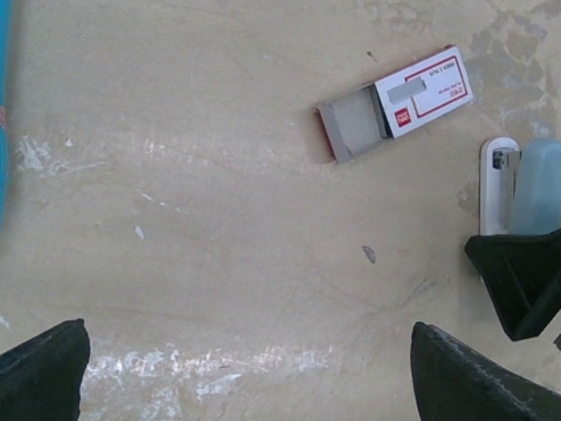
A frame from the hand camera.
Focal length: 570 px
Depth reading at the surface at column 58, row 318?
Answer:
29.6 cm
Work out how far the surface at column 357, row 319 is from the camera's viewpoint.
Answer:
36.7 cm
From the camera, how far is the surface at column 233, row 328?
Answer:
33.4 cm
Say the depth of the surface at column 359, row 158.
Answer:
36.1 cm
Need depth of the surface at column 220, row 23 from the camera.
Answer:
32.2 cm
Report the point-to-point distance between the surface at column 58, row 318 and the surface at column 233, row 328.
Answer:
9.8 cm
Which one's nearer, the surface at column 41, row 413 or the surface at column 496, row 248?
Answer:
the surface at column 41, row 413
